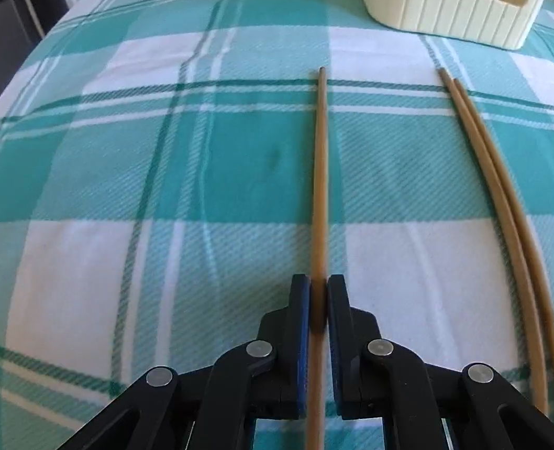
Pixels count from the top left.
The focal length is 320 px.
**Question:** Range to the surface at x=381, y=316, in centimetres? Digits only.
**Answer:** 12.2

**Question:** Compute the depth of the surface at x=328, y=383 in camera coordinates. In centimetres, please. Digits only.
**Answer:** 11.1

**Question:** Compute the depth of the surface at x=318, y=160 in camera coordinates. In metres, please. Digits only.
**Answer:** 0.156

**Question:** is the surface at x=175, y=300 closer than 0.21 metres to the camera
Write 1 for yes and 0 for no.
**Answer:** 1

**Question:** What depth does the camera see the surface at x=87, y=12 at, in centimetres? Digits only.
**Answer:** 27.7

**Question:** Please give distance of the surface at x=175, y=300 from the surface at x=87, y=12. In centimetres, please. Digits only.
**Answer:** 37.0

